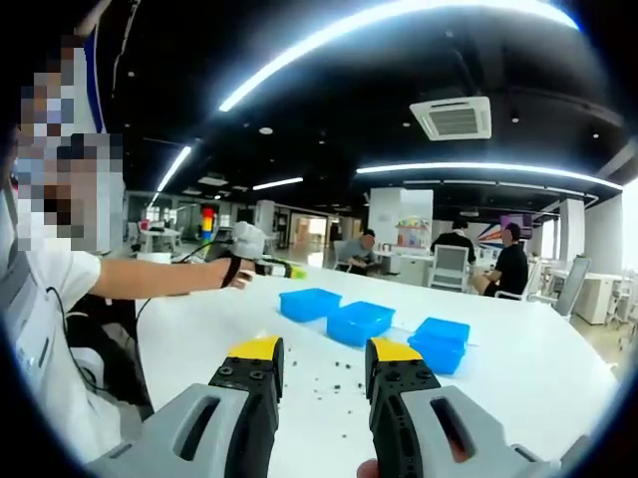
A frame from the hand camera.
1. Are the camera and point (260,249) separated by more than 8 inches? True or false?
True.
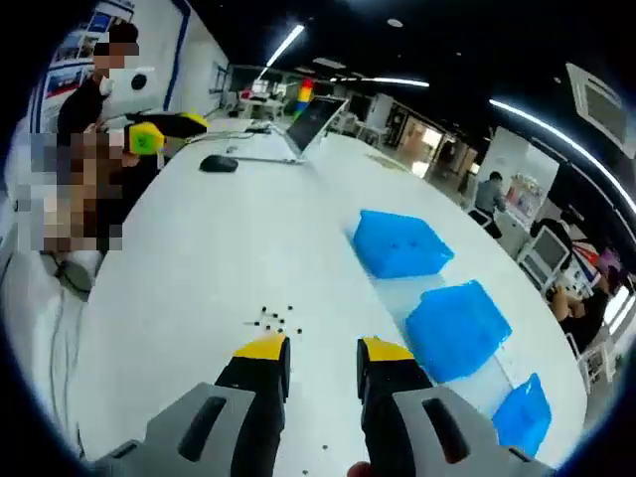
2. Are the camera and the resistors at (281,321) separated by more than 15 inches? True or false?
False.
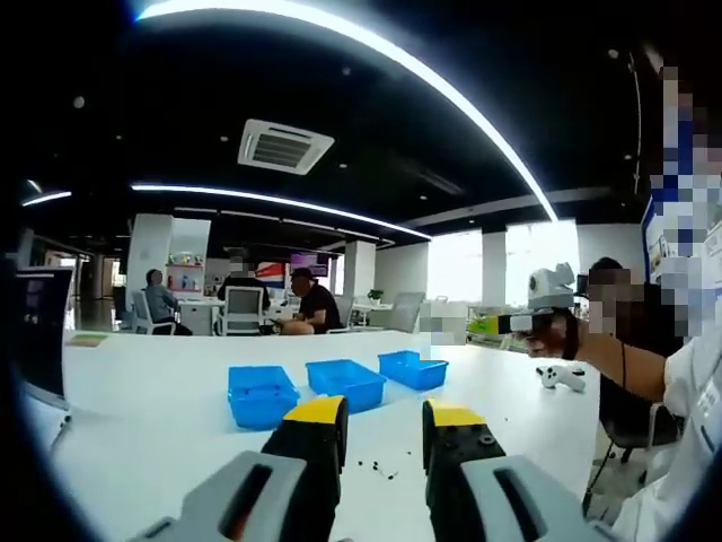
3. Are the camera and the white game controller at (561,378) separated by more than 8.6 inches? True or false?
True.
